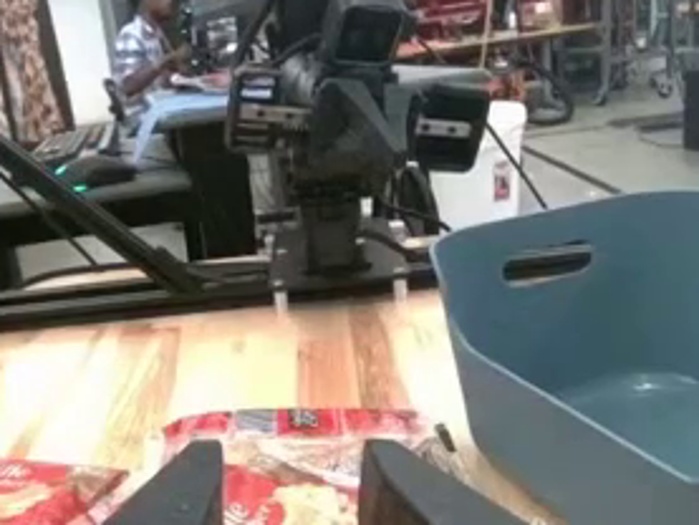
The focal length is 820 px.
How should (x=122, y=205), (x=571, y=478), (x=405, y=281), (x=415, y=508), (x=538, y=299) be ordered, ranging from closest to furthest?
(x=415, y=508) → (x=571, y=478) → (x=538, y=299) → (x=405, y=281) → (x=122, y=205)

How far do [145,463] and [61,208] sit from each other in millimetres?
322

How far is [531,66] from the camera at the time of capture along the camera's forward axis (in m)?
4.921

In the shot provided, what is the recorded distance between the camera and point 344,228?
2.476 feet

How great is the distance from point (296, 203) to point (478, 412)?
350 millimetres

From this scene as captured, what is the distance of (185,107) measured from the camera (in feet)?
3.932

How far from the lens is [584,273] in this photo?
0.526 meters

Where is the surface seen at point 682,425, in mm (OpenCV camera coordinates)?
(183, 92, 487)

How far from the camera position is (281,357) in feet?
2.113

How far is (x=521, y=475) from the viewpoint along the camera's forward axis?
425 mm

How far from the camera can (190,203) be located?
114.5cm

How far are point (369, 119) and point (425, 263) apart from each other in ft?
0.819

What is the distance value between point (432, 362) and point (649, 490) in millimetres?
289

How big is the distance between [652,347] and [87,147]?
0.935 m

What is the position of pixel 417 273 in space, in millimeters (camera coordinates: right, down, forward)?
(59, 12, 769)

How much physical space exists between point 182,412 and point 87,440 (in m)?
0.070

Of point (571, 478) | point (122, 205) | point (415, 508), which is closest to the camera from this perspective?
point (415, 508)

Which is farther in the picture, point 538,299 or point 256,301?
point 256,301

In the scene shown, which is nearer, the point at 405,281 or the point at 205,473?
the point at 205,473

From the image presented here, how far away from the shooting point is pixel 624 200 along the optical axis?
528 millimetres

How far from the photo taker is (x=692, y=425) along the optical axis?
48.5 cm

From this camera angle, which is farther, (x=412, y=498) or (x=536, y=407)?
(x=536, y=407)

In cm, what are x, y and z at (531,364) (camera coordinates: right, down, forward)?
(10.8, 6.3, 51.9)
